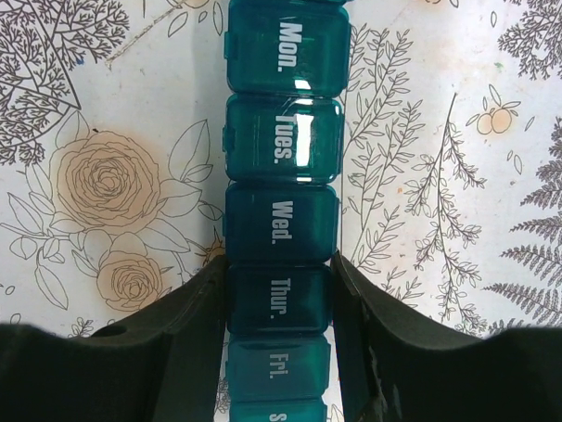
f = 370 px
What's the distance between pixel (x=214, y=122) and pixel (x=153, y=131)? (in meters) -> approx 0.023 meters
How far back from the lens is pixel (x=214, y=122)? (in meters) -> Approximately 0.141 meters.
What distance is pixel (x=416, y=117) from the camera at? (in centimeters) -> I'd estimate 15.1 centimeters.
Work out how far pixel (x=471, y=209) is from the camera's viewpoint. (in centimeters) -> 16.3 centimeters or so.
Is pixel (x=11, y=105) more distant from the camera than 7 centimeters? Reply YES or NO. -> YES
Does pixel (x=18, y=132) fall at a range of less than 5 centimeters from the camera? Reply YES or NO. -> NO
